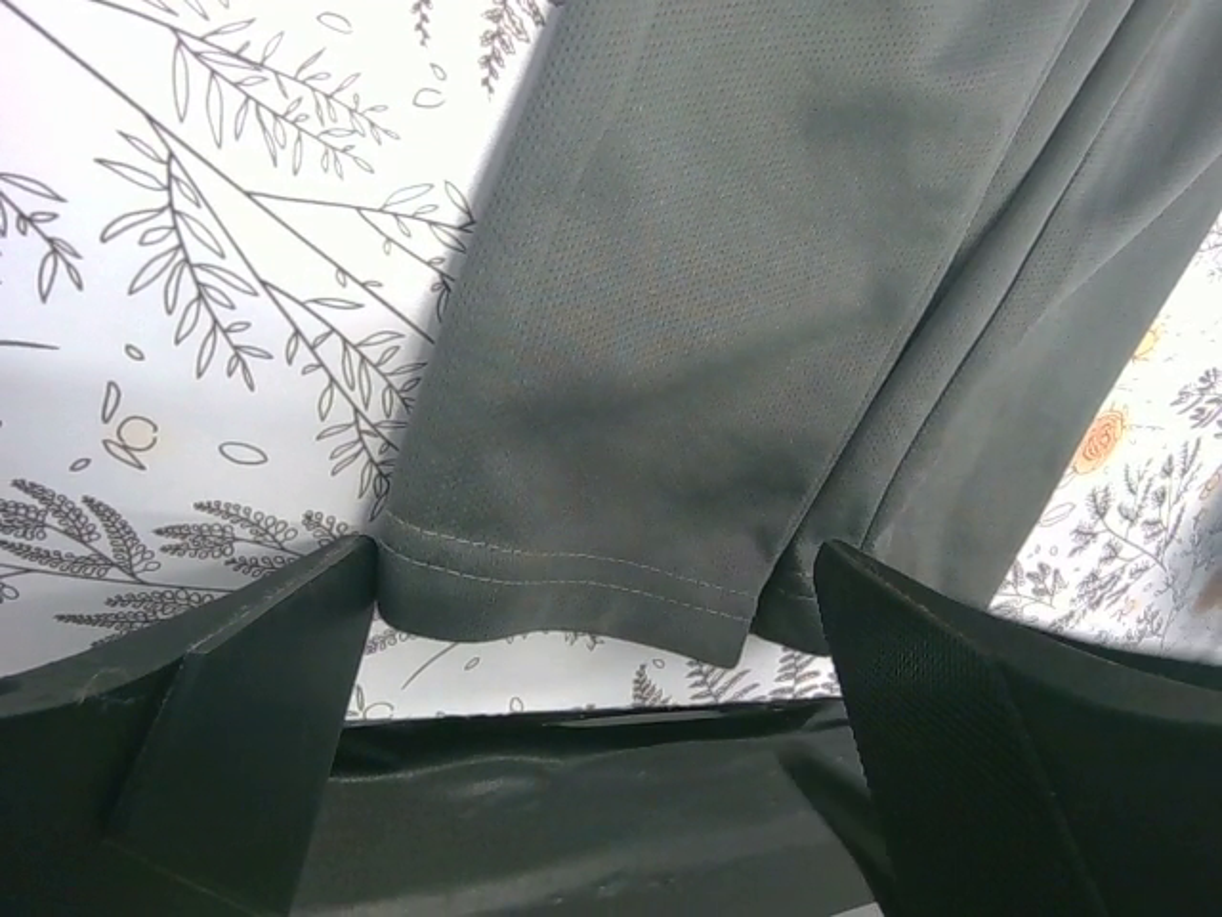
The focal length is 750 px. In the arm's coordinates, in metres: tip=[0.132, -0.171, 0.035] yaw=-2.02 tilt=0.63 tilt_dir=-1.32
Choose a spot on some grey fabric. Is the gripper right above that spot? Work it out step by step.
Grey fabric: pixel (791, 230)
Where the gripper would land: (547, 511)
Error right in the picture ≈ 0.061 m
Error up in the picture ≈ 0.055 m
Picture right, in the arm's axes = (cos(yaw), sin(yaw)) = (cos(-2.02), sin(-2.02)) = (-0.434, -0.901)
Picture up, in the arm's axes = (-sin(yaw), cos(yaw)) = (0.901, -0.434)
Move = error right · picture right + error up · picture up = 0.061 · (-0.434, -0.901) + 0.055 · (0.901, -0.434) = (0.023, -0.079) m
New position = tip + move = (0.132, -0.171) + (0.023, -0.079) = (0.155, -0.250) m
Distance to move = √(0.023² + (-0.079)²) = 0.082 m
Lined up (within 0.02 m)? 0.082 ≥ 0.02, so no
